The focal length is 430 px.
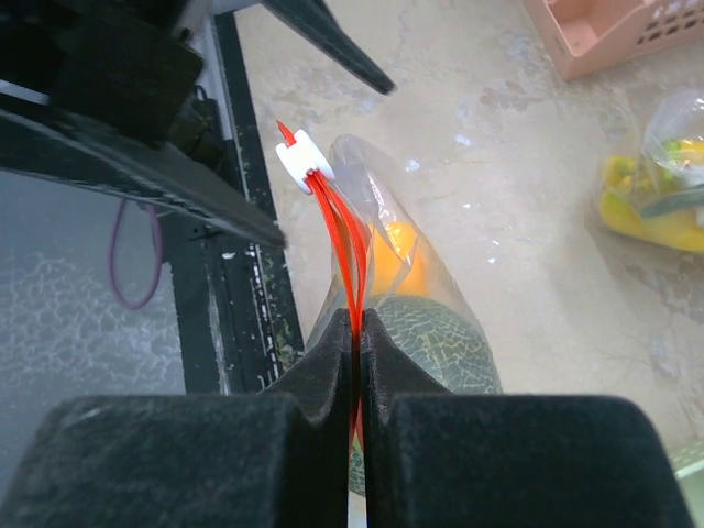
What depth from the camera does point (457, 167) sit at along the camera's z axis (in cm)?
52.4

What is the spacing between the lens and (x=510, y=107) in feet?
1.750

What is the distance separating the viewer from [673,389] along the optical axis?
0.424 metres

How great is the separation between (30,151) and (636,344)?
50.8cm

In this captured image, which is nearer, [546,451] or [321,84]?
[546,451]

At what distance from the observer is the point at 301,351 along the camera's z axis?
1.631 ft

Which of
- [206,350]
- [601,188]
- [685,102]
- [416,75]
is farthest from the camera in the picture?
[416,75]

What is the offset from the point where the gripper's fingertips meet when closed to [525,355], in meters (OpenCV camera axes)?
(0.176, 0.075, 0.305)

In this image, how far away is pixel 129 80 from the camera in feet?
0.507

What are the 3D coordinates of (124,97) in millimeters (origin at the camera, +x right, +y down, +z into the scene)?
(-86, -63, 156)

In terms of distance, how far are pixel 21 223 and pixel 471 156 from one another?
616 millimetres

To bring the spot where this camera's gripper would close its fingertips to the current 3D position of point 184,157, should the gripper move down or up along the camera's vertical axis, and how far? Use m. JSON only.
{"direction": "up", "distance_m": 0.059}

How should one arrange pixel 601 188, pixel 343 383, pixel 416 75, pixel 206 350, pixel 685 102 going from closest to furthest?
pixel 343 383, pixel 685 102, pixel 601 188, pixel 206 350, pixel 416 75

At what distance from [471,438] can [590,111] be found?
0.590 m

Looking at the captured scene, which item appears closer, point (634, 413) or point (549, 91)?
point (634, 413)

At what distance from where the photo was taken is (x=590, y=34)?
53.6 centimetres

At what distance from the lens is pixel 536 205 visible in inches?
19.52

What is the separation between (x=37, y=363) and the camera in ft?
1.754

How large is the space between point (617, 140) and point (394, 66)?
29.3 centimetres

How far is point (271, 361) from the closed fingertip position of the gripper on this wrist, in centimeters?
37.1

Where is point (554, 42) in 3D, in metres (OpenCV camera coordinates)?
(0.239, -0.277, 0.521)

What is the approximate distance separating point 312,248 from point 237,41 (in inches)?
13.90

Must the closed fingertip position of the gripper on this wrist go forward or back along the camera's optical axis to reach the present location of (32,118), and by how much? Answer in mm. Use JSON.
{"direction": "back", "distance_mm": 27}

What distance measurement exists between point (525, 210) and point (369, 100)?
0.812ft

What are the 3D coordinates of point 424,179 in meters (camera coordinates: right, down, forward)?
(0.079, -0.110, 0.527)

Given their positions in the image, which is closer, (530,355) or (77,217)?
(530,355)

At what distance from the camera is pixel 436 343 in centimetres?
21.4
